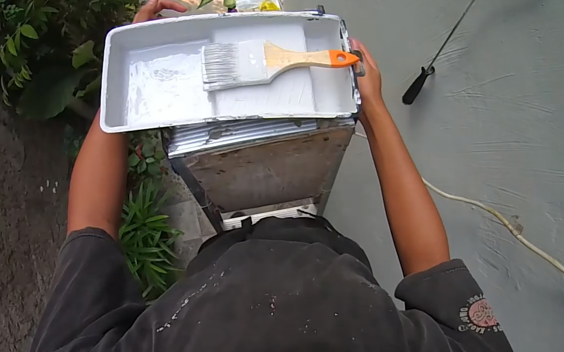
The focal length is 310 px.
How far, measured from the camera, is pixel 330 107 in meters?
0.430

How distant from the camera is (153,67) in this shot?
1.275 feet

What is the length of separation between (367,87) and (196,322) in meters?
0.409

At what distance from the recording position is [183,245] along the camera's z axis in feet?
7.588

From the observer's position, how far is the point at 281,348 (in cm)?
20.1

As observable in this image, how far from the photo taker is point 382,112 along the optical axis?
1.531 feet

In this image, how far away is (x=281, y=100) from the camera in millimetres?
380

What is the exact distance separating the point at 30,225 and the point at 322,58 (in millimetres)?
1766

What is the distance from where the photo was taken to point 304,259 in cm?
36.2

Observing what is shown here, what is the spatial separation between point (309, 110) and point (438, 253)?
0.278 m

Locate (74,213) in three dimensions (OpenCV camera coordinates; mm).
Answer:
(-280, 44, 343)

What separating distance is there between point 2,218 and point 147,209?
937mm

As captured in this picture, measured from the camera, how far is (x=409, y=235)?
16.48 inches

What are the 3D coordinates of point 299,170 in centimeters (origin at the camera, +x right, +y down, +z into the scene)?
(3.1, -0.9, 55.2)

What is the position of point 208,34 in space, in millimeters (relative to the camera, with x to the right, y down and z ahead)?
(-98, -201, 386)

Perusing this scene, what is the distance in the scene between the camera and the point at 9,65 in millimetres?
1009

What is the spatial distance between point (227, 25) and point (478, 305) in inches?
18.13

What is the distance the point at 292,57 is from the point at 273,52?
24 mm
